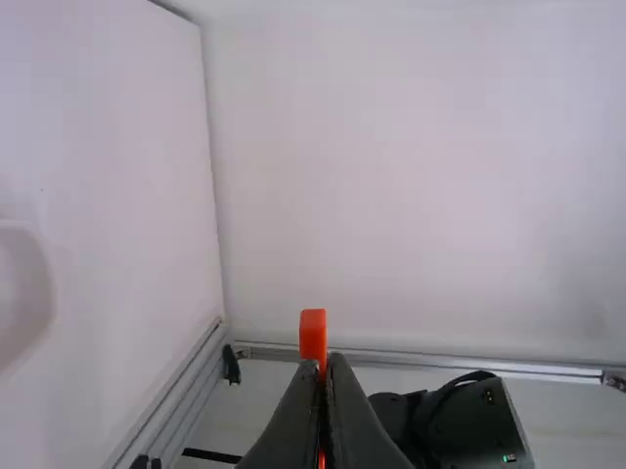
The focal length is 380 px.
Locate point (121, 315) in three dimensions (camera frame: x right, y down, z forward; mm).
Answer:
(-307, 119, 584)

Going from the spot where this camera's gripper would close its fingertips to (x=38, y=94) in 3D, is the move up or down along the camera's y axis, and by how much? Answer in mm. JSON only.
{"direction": "up", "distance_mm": 197}

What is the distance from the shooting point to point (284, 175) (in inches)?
35.10

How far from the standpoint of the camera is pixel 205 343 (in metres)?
0.86

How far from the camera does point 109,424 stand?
0.56m

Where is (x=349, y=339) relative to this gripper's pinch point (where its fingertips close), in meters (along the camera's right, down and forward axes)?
(0.073, 0.230, 0.901)

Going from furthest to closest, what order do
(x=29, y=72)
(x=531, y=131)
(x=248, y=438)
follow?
(x=248, y=438) → (x=531, y=131) → (x=29, y=72)

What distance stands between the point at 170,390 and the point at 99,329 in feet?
0.77

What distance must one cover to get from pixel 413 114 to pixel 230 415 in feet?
3.18

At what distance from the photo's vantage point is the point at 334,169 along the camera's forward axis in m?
0.87

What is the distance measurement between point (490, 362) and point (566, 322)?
0.21 metres

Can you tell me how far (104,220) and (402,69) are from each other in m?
0.63

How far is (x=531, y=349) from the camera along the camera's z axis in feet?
3.07

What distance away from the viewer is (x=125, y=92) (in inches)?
22.66

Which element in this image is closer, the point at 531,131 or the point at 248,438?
the point at 531,131

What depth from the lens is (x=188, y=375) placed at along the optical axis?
75.3cm

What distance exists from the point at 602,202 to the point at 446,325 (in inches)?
17.22

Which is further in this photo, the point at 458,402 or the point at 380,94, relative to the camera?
the point at 380,94

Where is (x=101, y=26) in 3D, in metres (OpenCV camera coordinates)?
(-0.302, -0.290, 0.518)

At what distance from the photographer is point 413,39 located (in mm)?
771

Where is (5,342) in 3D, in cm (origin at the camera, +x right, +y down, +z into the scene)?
(-31.7, 10.5, 37.9)

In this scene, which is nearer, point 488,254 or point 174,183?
point 174,183

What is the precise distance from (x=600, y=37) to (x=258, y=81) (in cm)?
68.4

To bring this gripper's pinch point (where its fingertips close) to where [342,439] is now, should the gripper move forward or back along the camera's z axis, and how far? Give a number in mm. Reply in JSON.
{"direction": "back", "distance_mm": 37}

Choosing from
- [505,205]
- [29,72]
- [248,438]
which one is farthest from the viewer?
[248,438]

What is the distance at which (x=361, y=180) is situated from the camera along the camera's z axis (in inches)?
34.28

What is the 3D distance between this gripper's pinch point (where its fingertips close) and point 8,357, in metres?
0.42
